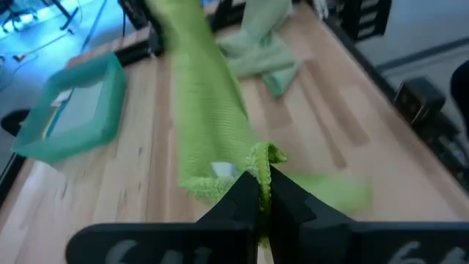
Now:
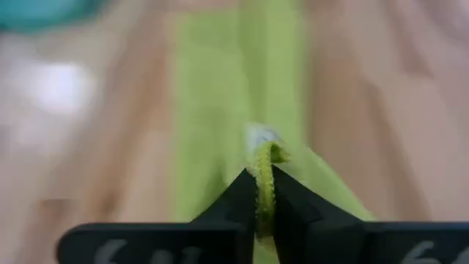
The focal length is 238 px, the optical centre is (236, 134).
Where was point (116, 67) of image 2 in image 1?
[147, 180]
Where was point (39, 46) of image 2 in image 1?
[65, 168]
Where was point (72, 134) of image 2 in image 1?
hidden
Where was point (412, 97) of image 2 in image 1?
[339, 176]
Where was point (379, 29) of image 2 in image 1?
[314, 131]
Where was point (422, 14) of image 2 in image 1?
[334, 118]
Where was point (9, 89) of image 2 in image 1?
[57, 213]
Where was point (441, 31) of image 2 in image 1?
[345, 130]
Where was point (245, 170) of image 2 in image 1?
on the gripper
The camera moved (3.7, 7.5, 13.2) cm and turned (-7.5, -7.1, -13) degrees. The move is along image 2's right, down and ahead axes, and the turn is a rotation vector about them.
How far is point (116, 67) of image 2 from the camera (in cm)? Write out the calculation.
Match in image 1: (147, 180)
Lens distortion: small
With the camera's turn undone = (147, 180) rotated by (7.5, 7.1, 13) degrees = (176, 131)
Disparity in y = 131 - 67 = 64 px
Pixels from centre = 131 - 134 = -3 px
Depth = (focal length * move down - pixels from centre * move ahead) / disparity = (238 * 7.5 - (-3) * 13.2) / 64 = (1785 - (-39.6)) / 64 = 1824.6 / 64 = 28.5 cm
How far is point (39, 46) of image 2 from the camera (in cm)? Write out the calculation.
Match in image 1: (65, 168)
Lens distortion: small
With the camera's turn undone = (65, 168) rotated by (7.5, 7.1, 13) degrees = (106, 102)
Disparity in x = 106 - 39 = 67 px
Pixels from centre = 106 - 236 = -130 px
Depth = (focal length * move right - pixels from centre * move ahead) / disparity = (238 * 3.7 - (-130) * 13.2) / 67 = (880.6 - (-1716)) / 67 = 2596.6 / 67 = 38.8 cm
